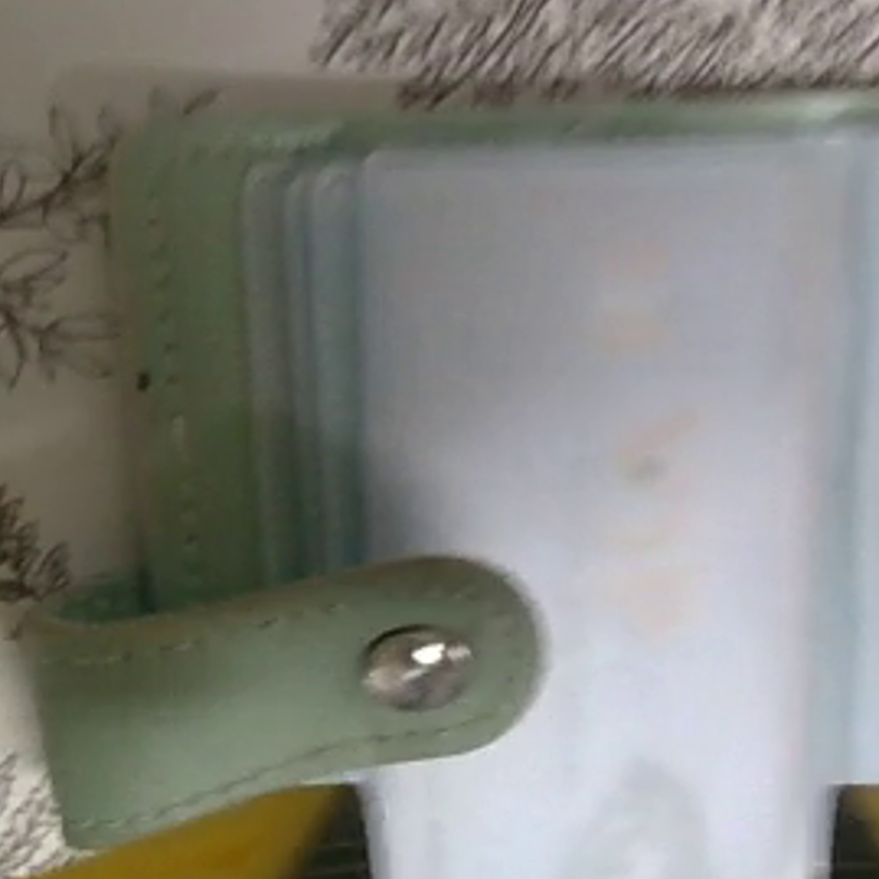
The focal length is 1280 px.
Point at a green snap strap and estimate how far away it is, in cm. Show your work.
Position in the image: (178, 717)
Opposite edges: (45, 729), (526, 604)
Size in the image = √((526 − 45)² + (729 − 604)²) = 497 px
True size ≈ 4.3 cm
Depth = focal length × true size / size in the image = 1280 × 4.3 / 497 = 11.1 cm
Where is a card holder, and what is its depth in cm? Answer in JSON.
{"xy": [815, 393], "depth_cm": 15.0}
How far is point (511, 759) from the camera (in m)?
0.137
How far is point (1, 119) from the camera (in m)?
0.108
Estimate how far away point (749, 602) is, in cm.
15.0
